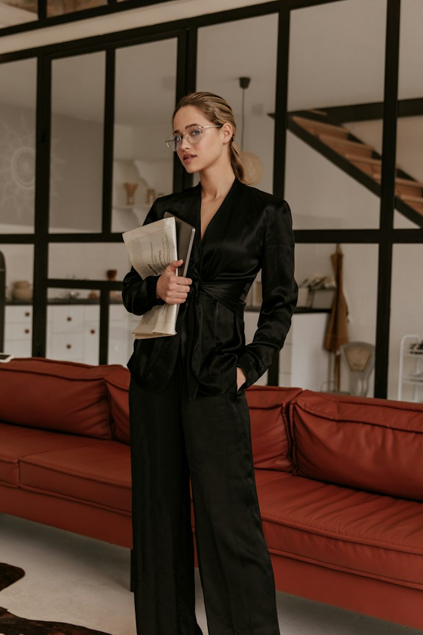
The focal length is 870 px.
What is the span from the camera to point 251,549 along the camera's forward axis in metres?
2.20

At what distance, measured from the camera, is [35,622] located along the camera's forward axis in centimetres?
289

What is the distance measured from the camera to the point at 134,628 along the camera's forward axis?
2.87 m

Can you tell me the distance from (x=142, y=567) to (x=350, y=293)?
218cm

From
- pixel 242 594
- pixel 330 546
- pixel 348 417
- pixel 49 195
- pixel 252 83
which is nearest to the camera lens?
pixel 242 594

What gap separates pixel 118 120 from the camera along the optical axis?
5.11m

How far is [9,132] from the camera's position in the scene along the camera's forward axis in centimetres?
569

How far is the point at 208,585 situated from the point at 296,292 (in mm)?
791

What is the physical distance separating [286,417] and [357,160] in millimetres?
1435

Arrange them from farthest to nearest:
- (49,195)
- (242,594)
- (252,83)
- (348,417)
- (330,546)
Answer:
(49,195) > (252,83) > (348,417) > (330,546) > (242,594)

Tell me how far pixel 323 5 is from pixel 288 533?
269 cm

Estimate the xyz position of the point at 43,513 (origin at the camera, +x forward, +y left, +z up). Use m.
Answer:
(3.52, 0.68, -0.80)

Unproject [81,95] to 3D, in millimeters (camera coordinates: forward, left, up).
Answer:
(5306, 797, 1358)

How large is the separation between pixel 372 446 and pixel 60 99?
11.0 feet

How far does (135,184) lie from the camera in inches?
199

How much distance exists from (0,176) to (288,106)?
225cm

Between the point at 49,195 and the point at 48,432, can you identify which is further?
the point at 49,195

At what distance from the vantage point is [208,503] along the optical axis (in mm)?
2197

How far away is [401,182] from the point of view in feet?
13.1

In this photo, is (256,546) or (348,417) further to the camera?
(348,417)

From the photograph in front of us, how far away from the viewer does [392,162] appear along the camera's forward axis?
400 cm

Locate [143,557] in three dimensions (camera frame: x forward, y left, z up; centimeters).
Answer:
(234, 18, -65)

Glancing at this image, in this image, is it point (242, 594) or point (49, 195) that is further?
point (49, 195)
